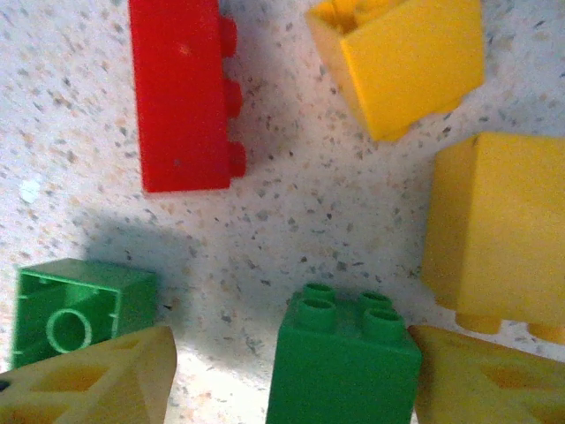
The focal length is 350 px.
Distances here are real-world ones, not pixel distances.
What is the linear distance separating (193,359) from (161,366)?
0.031 meters

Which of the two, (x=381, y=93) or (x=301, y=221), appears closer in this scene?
(x=381, y=93)

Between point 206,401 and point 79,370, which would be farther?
point 206,401

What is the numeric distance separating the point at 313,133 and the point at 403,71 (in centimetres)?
3.3

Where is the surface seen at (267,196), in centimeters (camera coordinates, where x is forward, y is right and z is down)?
(10.8, -0.5, -0.6)

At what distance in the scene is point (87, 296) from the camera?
0.113 m

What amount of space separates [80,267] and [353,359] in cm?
8.5

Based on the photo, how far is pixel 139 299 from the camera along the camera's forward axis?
0.101 m

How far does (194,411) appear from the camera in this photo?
0.375 ft

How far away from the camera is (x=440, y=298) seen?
83mm

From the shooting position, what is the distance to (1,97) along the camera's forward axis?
11.9 cm

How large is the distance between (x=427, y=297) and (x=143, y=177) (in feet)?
0.280

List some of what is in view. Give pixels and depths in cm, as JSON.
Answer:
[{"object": "green brick", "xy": [344, 362], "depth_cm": 7.5}]

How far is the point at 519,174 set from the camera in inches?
2.73

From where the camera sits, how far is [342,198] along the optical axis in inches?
4.13

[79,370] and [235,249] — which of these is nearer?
[79,370]

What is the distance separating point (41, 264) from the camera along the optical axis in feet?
0.333

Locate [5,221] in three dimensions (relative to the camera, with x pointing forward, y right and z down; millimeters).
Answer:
(121, -98, 2)
